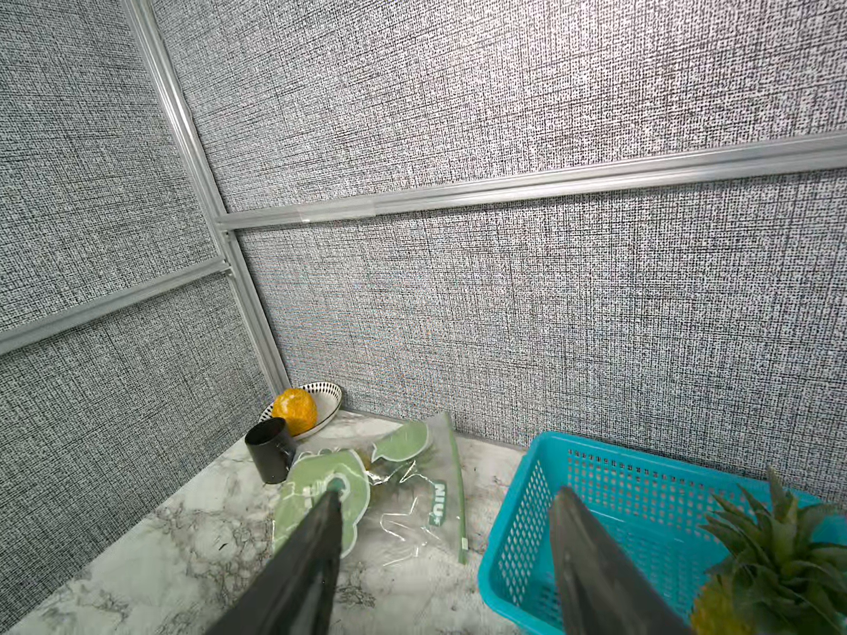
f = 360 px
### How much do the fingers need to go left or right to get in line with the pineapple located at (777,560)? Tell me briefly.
About 26.0 centimetres to the right, I think.

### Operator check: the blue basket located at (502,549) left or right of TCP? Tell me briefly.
Pretty sure it's right.

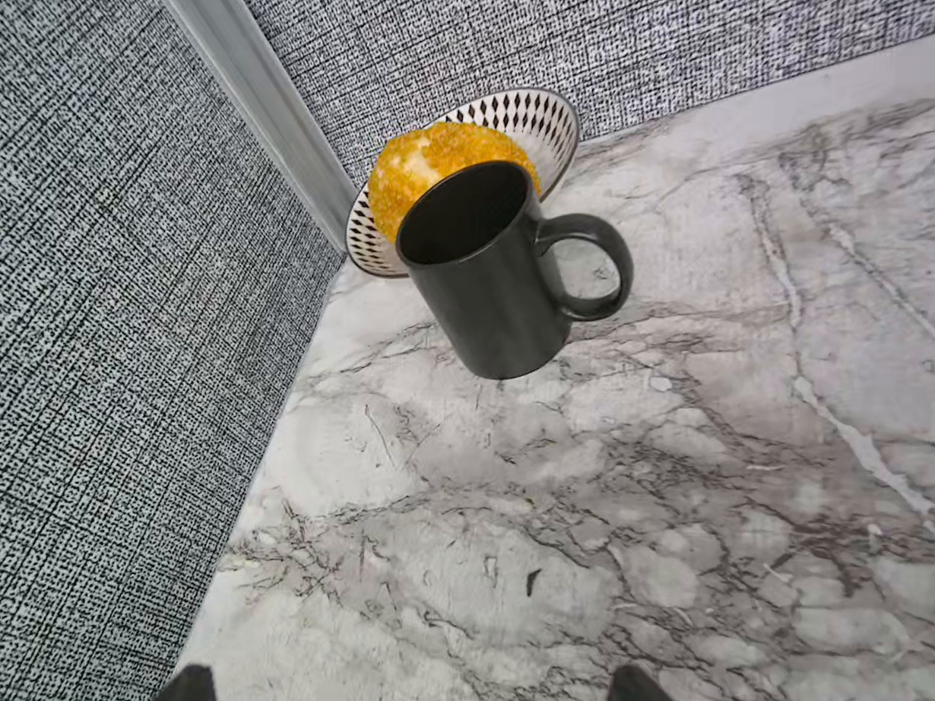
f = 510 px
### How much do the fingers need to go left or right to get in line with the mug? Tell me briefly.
About 5.1 centimetres to the right, I think.

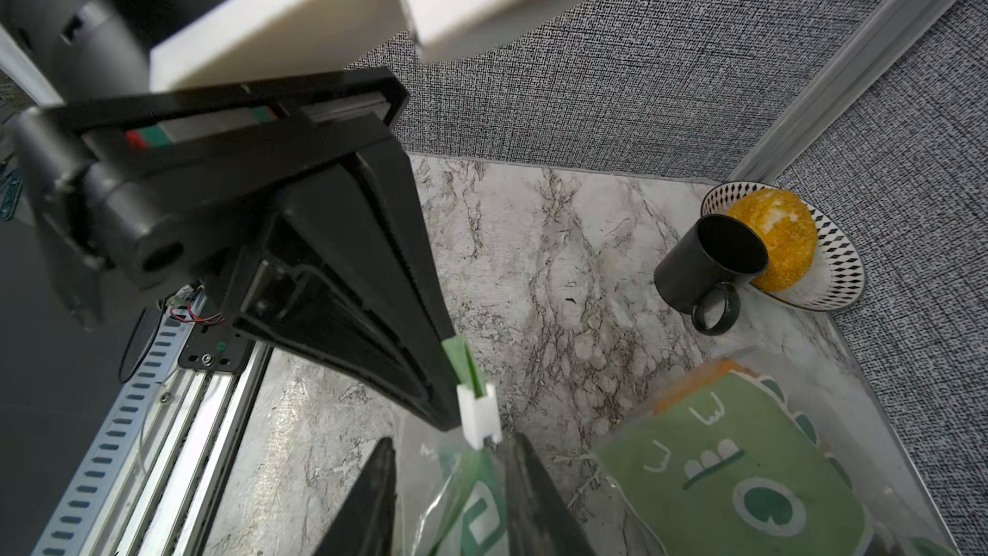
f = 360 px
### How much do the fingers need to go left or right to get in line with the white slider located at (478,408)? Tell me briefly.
About 0.6 centimetres to the right, I think.

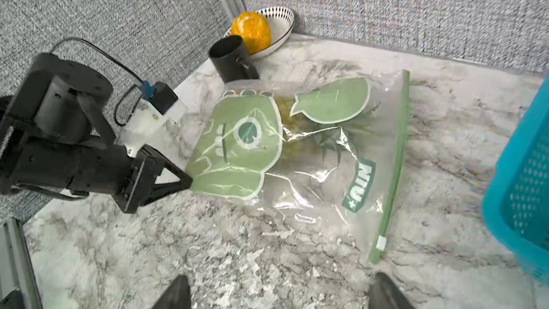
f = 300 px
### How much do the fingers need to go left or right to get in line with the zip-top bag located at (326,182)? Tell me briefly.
About 5.9 centimetres to the right, I think.

